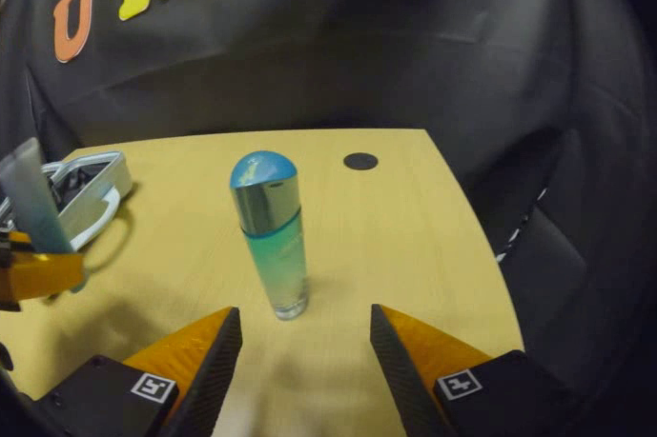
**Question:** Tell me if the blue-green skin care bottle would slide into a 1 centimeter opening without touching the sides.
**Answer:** no

